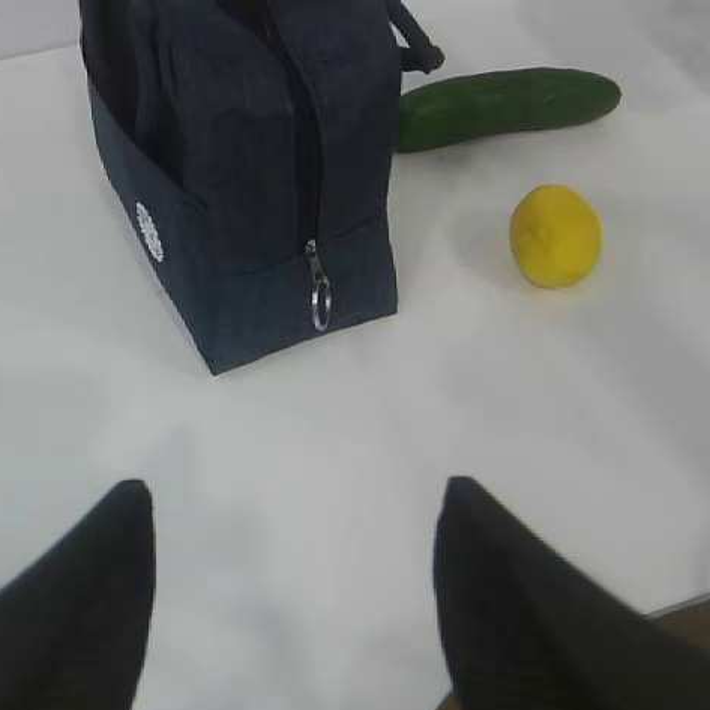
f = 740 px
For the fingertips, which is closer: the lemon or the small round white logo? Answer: the small round white logo
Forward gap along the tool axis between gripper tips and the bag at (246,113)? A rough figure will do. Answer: about 20 centimetres
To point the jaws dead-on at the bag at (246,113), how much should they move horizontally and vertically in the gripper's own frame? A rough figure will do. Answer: 2 centimetres to the left, 5 centimetres up
